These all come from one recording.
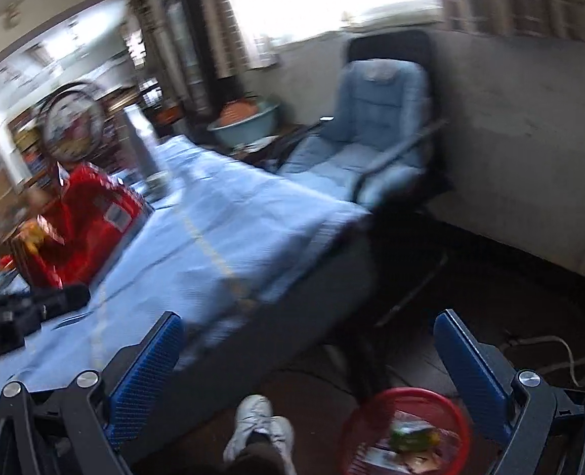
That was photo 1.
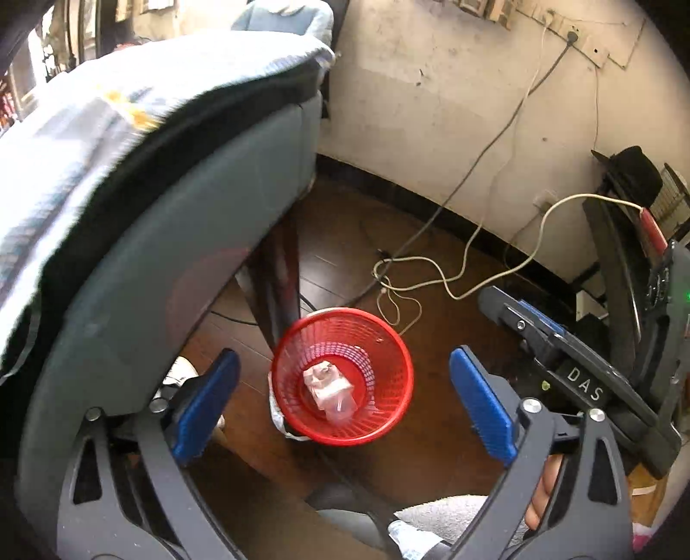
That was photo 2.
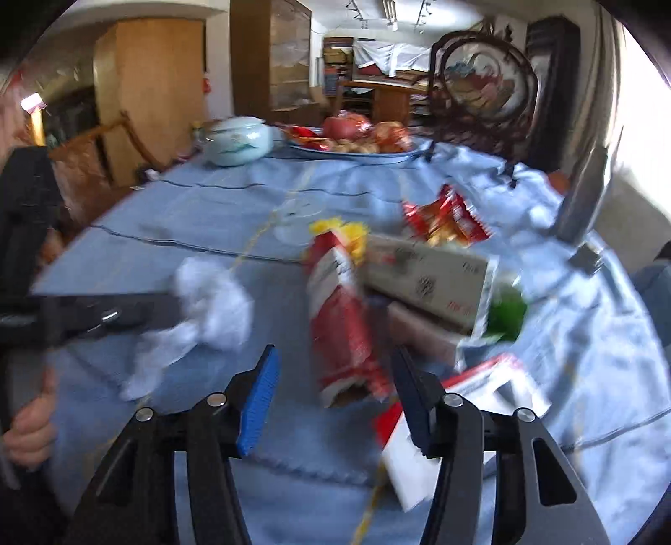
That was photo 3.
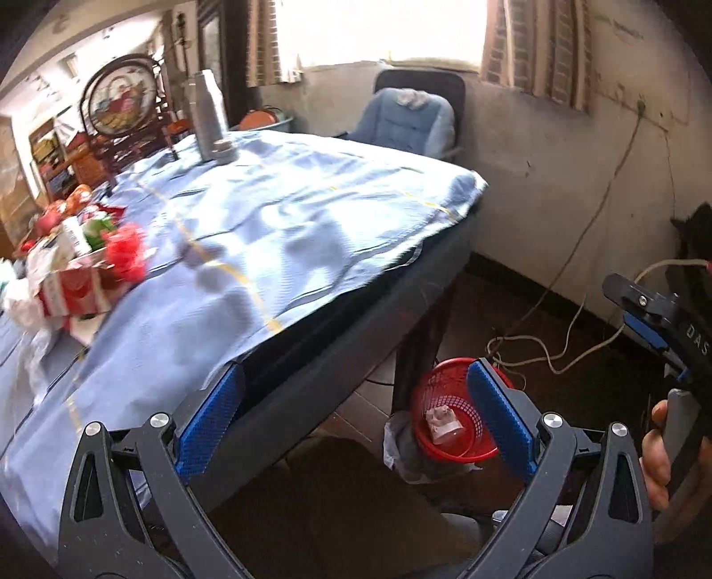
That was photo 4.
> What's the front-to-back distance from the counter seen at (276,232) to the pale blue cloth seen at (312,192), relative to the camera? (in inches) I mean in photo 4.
2.3
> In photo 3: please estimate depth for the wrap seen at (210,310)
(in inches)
5.8
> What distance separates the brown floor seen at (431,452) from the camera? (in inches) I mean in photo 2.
25.6
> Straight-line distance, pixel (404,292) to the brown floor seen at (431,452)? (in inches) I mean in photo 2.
21.8
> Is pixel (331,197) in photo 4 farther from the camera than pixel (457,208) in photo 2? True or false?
false
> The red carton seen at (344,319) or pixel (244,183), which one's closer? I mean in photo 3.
red carton seen at (344,319)
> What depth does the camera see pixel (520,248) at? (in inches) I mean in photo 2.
37.5
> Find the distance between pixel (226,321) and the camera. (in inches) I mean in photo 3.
5.8
